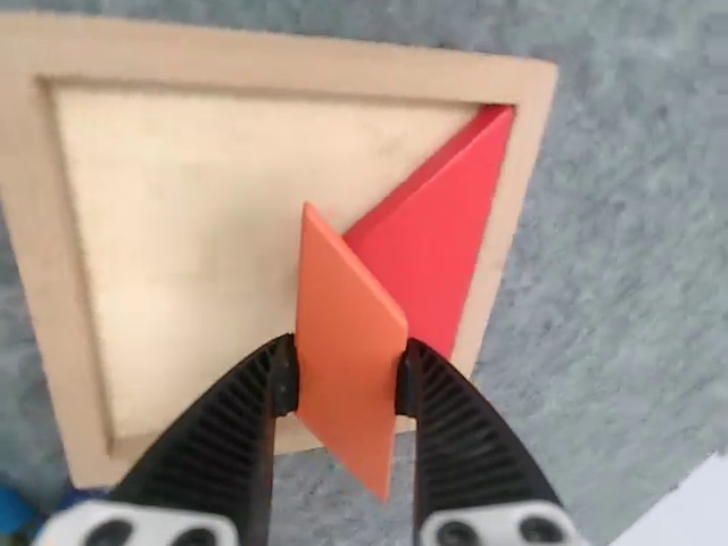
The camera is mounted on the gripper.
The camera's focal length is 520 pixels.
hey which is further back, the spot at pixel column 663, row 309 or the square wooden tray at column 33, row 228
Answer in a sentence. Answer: Ranking the spot at pixel column 663, row 309 and the square wooden tray at column 33, row 228 by depth, the farther comes out as the spot at pixel column 663, row 309.
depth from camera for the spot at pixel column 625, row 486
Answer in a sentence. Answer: The z-distance from the camera to the spot at pixel column 625, row 486 is 31.7cm.
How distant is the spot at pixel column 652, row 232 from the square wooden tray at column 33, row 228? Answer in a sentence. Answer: As the crow flies, the square wooden tray at column 33, row 228 to the spot at pixel column 652, row 232 is 20.8cm.
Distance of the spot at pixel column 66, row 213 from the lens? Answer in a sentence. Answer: The distance from the camera to the spot at pixel column 66, row 213 is 11.6cm.
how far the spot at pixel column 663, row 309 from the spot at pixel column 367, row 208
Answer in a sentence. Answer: In the real scene, the spot at pixel column 663, row 309 and the spot at pixel column 367, row 208 are separated by 16.3cm, point to point.
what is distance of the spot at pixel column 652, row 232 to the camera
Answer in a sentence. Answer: In this image, the depth of the spot at pixel column 652, row 232 is roughly 20.5cm.
